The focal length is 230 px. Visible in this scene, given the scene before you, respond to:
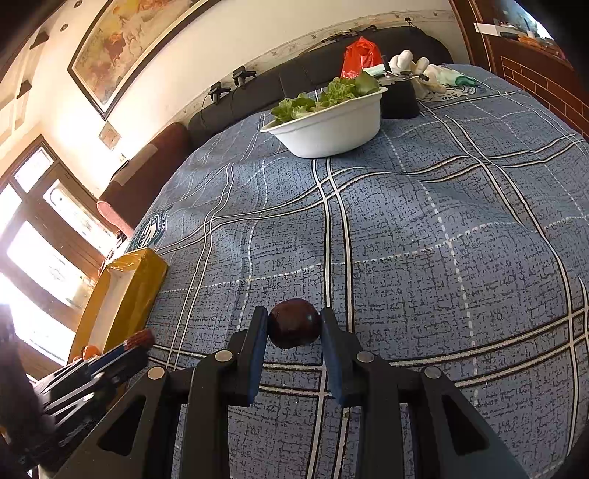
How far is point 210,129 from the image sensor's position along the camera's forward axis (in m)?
1.342

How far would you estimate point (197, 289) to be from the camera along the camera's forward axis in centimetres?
21.8

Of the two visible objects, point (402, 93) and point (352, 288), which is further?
point (402, 93)

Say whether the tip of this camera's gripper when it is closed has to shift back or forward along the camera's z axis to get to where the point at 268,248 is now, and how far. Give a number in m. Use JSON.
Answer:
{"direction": "forward", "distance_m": 0.062}

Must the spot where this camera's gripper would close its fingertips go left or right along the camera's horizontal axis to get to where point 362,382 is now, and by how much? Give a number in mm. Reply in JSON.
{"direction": "right", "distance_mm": 24}

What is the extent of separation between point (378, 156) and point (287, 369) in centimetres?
20.2

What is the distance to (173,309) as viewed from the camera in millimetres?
218

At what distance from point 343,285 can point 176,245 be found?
26.2cm

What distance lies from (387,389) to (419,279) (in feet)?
0.268

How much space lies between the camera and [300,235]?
7.29 inches

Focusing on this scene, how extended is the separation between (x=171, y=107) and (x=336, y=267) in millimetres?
2076

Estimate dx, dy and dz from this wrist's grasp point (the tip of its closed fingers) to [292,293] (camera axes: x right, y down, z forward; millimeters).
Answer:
(0, -9, 30)

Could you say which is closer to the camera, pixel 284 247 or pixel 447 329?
pixel 447 329

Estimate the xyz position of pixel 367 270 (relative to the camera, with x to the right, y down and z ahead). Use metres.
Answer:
(0.049, 0.010, 0.140)

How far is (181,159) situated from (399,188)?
1.774 meters

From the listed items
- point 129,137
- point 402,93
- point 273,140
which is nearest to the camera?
point 402,93

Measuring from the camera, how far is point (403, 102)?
207 mm

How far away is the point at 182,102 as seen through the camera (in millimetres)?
1391

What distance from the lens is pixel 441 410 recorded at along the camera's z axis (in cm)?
4.5

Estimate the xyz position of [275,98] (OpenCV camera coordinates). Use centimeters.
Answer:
(-9.7, -94.3, 113.6)

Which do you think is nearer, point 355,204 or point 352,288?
point 352,288

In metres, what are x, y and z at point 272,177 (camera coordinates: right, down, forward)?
(-0.021, -0.089, 0.252)

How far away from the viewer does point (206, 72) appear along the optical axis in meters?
1.183

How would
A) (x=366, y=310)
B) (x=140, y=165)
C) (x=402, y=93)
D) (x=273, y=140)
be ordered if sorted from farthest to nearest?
(x=140, y=165)
(x=273, y=140)
(x=402, y=93)
(x=366, y=310)

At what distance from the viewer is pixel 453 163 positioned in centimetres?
14.4

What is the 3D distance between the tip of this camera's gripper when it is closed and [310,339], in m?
0.020

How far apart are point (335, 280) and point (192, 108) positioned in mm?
1963
